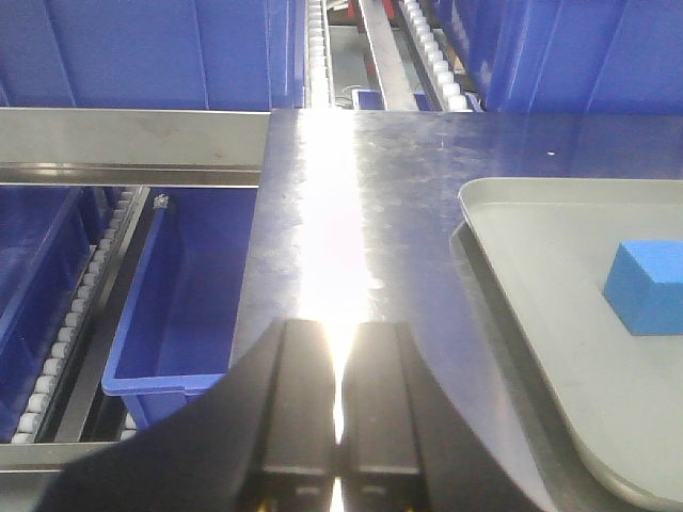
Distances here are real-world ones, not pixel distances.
1. How far would I have to move to get from the point at 95,31 to the point at 501,116 in a straight line?
16.0 in
2. How far would I have to move to get from the point at 281,19 to the point at 102,257 in a straight line?
32.8 in
3. How far would I have to move to get from the point at 461,95 to the point at 610,64 in a straight line?
6.7 in
4. what depth is the point at 501,116 at
21.6 in
